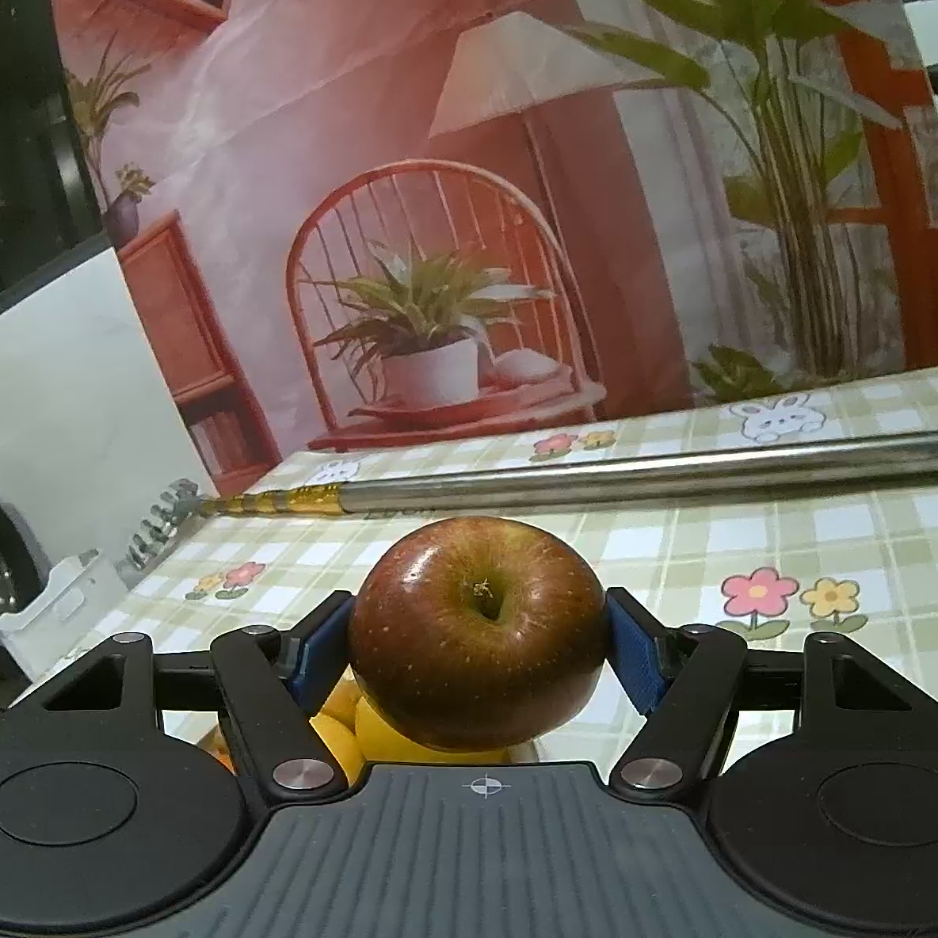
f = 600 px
Looking at the dark red apple, how wide is it? Round it. Tell me briefly.
Answer:
Best guess: 0.06 meters.
